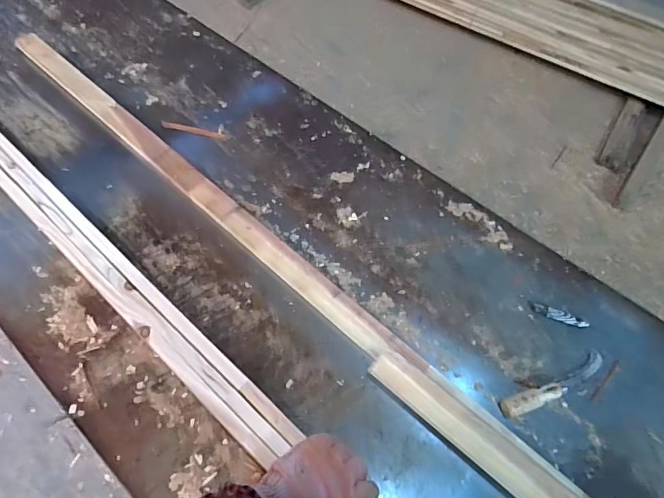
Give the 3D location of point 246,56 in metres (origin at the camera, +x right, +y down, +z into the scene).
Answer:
(-0.196, -0.440, 0.993)

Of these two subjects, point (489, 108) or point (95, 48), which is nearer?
point (95, 48)

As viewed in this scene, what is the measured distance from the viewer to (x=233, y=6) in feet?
8.03

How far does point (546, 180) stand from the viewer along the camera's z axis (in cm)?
200.1

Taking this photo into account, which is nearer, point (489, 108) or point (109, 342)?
point (109, 342)

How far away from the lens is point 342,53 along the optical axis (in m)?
2.34

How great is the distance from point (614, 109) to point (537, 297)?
196.0 cm

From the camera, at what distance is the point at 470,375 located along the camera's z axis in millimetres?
624

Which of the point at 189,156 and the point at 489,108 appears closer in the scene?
the point at 189,156

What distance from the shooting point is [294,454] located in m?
0.49

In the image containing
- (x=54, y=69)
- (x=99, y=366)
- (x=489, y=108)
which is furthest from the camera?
(x=489, y=108)

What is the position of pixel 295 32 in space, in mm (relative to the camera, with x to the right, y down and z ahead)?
(-202, -1195, 2400)

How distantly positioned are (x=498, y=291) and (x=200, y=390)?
0.47 m

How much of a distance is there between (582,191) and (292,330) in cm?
170.9

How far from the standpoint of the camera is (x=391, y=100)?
7.069 ft

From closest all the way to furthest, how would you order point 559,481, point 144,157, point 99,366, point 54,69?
point 559,481, point 99,366, point 144,157, point 54,69

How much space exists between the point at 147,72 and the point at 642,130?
7.044 ft

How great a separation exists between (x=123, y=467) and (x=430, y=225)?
0.58 m

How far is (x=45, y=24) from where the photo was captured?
102.2 cm

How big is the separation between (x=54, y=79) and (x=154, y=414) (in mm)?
748

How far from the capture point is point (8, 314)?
632mm

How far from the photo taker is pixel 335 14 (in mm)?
2471

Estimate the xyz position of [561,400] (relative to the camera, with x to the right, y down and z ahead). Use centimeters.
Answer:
(31.9, 21.1, 60.6)
